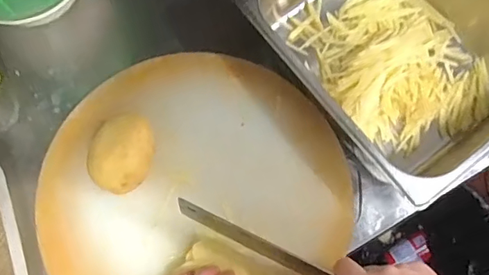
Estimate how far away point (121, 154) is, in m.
0.49
